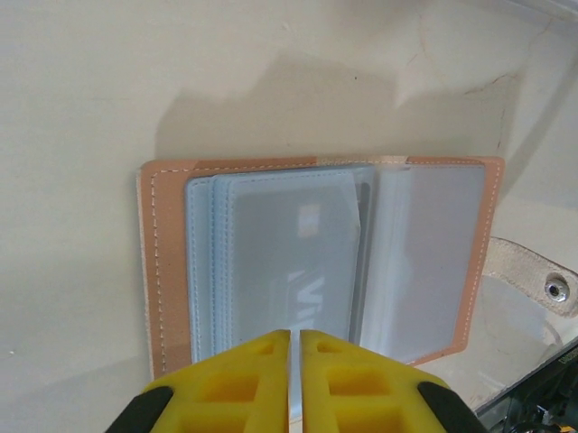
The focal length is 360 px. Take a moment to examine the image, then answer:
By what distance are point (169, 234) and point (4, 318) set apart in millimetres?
44

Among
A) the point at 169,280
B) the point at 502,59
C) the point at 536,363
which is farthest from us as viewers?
the point at 536,363

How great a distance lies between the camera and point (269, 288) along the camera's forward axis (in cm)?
11.5

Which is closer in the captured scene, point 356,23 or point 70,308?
point 70,308

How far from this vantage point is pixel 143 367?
0.11 metres

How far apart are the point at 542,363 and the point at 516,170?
0.22 meters

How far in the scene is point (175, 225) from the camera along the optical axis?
0.10 metres

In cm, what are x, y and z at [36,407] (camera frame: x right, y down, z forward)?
(-7.0, 5.3, 9.7)

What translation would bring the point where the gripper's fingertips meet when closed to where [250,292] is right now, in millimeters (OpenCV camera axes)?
(-14, -11, 18)

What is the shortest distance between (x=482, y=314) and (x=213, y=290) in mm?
195

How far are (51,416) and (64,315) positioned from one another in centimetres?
3.1

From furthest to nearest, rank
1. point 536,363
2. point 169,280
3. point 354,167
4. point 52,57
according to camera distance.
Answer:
1. point 536,363
2. point 354,167
3. point 169,280
4. point 52,57

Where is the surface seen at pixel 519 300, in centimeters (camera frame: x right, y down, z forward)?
(16.6, 6.1, 25.3)

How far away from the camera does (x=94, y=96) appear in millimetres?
86

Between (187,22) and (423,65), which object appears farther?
(423,65)

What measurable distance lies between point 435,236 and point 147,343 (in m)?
0.12

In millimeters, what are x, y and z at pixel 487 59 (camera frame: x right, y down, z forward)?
(92, -73, 164)

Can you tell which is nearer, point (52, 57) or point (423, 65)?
point (52, 57)

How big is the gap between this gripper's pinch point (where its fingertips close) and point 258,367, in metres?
0.02

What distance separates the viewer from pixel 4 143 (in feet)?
0.26

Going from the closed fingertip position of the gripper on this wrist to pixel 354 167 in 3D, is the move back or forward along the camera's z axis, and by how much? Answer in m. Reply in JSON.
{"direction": "forward", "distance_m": 0.031}

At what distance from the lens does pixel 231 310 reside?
0.11 meters

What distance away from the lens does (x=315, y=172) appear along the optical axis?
114mm

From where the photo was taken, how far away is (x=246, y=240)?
4.16 inches

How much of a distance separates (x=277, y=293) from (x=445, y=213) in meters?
0.08

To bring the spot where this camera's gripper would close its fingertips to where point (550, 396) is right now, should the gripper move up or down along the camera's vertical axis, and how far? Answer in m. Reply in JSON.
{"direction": "down", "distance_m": 0.136}

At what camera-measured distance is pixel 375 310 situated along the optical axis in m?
0.15
